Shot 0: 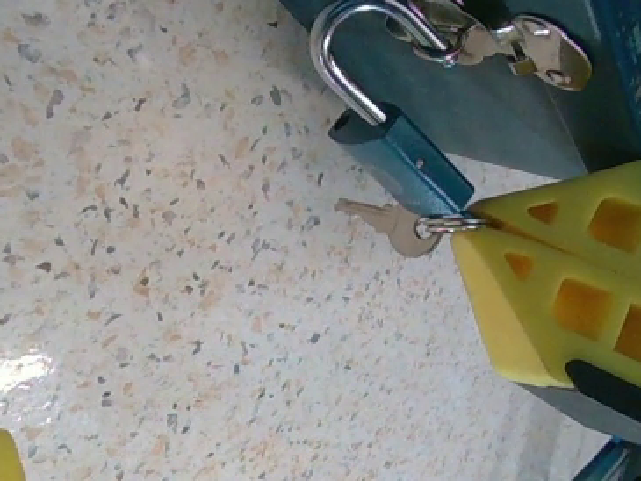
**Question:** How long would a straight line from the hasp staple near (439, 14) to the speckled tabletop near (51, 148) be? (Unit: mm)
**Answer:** 70 millimetres

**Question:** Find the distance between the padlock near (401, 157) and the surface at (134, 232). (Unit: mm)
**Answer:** 55 millimetres

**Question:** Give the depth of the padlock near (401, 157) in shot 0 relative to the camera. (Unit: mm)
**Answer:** 131 millimetres

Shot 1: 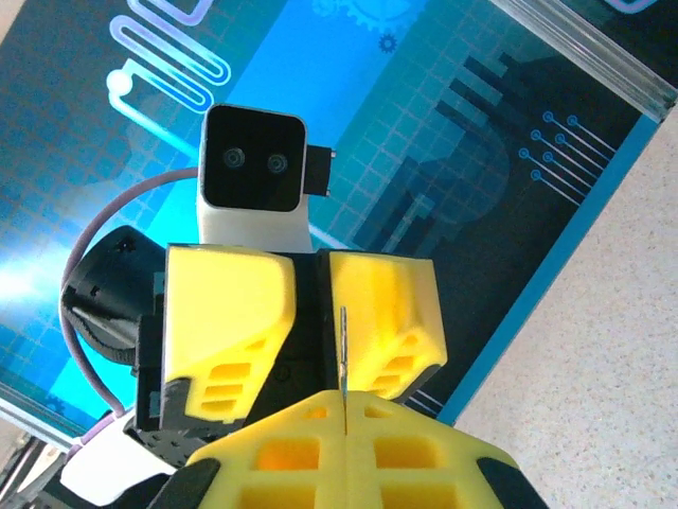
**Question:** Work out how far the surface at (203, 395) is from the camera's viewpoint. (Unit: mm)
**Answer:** 110 millimetres

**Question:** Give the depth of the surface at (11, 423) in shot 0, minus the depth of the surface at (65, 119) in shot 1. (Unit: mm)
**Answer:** -552 millimetres

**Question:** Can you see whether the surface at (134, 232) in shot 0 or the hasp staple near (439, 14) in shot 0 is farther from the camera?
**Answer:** the surface at (134, 232) in shot 0

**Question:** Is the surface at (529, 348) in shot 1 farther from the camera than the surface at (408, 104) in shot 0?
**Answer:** yes

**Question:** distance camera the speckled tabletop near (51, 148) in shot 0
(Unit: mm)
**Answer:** 119 millimetres

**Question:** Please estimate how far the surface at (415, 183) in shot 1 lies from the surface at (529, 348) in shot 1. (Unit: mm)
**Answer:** 317 millimetres

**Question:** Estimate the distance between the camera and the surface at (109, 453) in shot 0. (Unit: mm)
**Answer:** 150 millimetres

